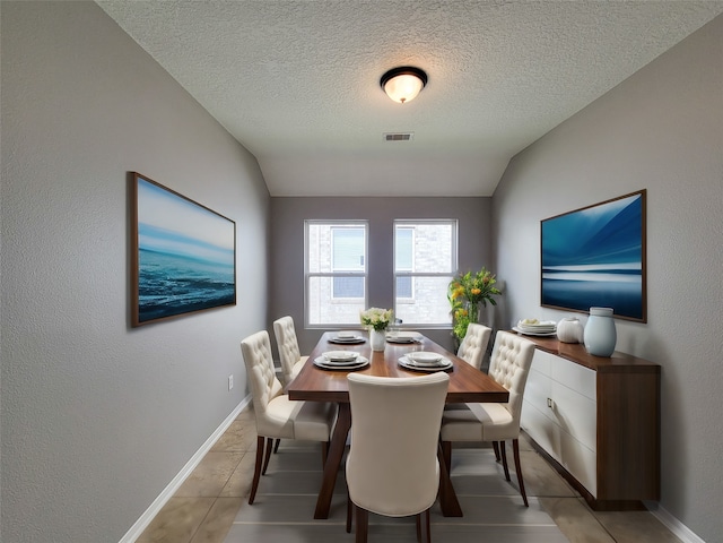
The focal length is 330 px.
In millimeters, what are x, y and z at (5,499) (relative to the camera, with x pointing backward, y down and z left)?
(-1082, 753, 1179)

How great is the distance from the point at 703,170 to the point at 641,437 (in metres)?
1.44

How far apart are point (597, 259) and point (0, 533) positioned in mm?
3294

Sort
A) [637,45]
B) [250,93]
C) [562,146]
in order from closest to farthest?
[637,45] < [250,93] < [562,146]

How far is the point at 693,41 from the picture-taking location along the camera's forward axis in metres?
1.67

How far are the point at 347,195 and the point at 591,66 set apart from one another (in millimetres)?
2828

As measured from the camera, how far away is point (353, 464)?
144cm

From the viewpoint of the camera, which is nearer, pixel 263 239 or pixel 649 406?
pixel 649 406

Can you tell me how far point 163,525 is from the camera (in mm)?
1738

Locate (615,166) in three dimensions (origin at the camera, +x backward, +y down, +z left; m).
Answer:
(-2.21, -0.71, -1.72)

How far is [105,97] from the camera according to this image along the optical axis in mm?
1514

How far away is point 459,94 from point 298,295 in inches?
117

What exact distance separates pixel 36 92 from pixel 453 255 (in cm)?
413

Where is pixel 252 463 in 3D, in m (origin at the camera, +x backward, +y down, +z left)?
(-2.31, 1.35, 0.77)

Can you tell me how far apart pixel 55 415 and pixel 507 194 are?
4.16 meters

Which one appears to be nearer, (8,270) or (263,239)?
(8,270)

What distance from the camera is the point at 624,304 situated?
2.12 m

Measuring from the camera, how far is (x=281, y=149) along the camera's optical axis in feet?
11.4

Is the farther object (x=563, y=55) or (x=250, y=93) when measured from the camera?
(x=250, y=93)

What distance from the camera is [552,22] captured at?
163cm

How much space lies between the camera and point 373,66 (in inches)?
78.8

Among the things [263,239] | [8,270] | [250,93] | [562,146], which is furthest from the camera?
[263,239]

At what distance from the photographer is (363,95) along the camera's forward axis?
236cm
